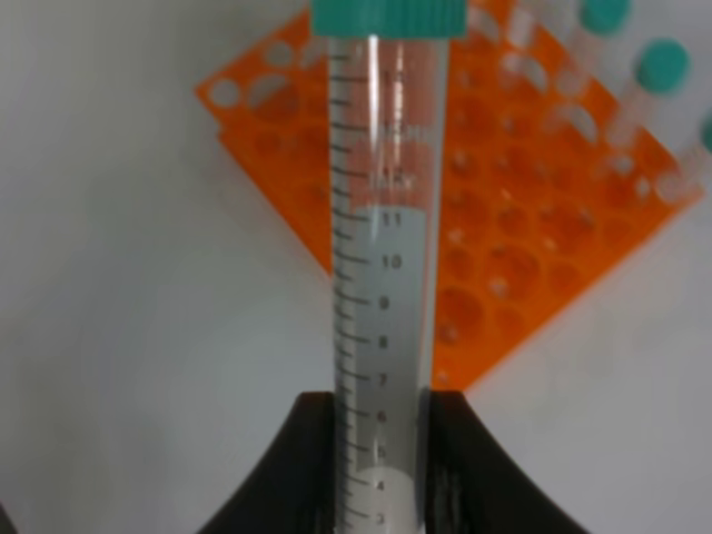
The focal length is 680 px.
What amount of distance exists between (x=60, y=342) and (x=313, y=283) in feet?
0.444

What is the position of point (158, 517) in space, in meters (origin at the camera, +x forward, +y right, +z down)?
(0.334, -0.098, 0.122)

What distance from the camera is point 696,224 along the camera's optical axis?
1.247ft

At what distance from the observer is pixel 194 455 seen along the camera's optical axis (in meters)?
0.343

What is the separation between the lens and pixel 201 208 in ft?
1.248

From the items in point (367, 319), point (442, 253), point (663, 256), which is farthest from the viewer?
point (663, 256)

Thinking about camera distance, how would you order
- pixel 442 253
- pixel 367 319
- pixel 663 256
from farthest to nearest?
pixel 663 256 → pixel 442 253 → pixel 367 319

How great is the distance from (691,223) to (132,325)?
310 mm

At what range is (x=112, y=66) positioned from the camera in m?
0.402

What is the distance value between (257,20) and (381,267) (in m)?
0.354

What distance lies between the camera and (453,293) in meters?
0.310

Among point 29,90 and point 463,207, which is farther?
point 29,90

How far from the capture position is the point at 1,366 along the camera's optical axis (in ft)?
1.165

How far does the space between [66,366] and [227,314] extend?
0.283 ft

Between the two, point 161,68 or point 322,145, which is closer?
point 322,145

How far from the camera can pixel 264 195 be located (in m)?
0.382

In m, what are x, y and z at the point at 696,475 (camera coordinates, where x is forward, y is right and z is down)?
(0.341, 0.169, 0.103)

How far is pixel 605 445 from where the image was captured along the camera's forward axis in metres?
0.345

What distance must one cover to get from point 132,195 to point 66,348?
90mm

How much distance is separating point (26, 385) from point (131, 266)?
0.080m

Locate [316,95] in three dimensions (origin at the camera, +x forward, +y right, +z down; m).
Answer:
(0.339, -0.021, -0.086)

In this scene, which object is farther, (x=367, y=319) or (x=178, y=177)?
(x=178, y=177)

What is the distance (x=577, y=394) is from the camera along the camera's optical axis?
35.2 centimetres
